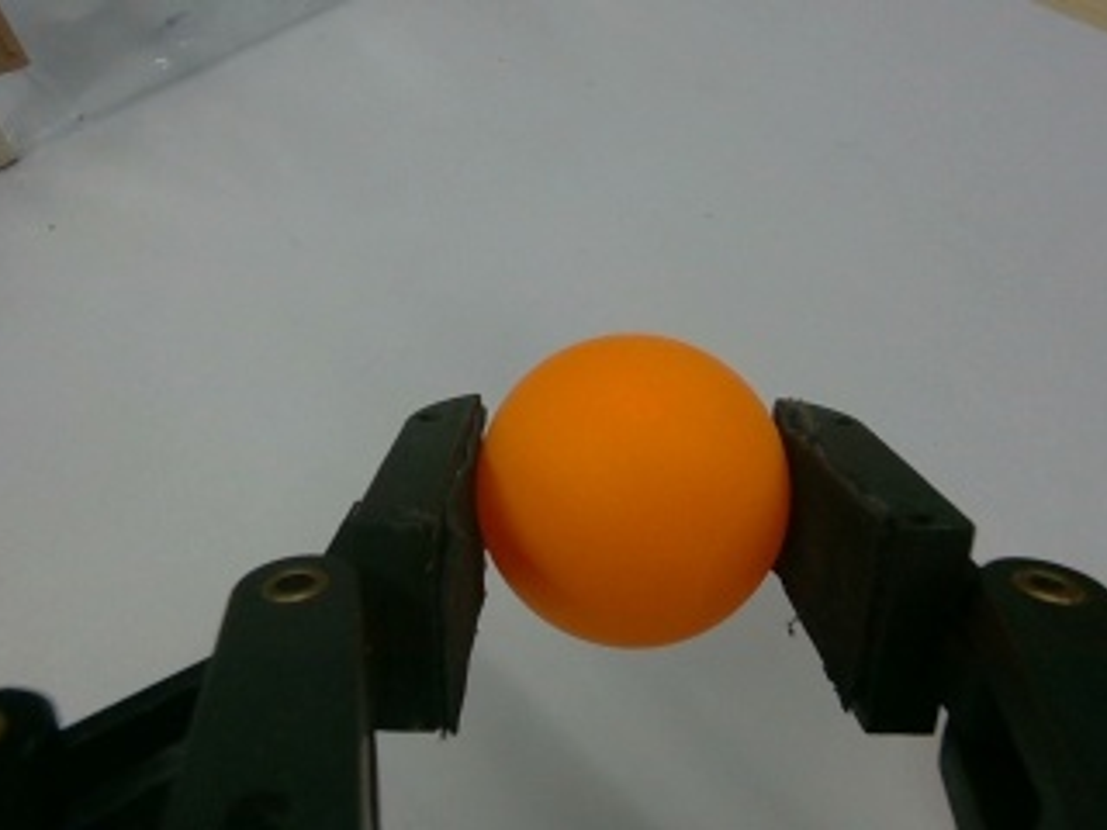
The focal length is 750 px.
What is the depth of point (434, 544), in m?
0.070
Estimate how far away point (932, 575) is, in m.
0.070
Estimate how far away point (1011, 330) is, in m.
0.223
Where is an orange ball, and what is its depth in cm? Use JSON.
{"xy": [631, 468], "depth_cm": 7.6}
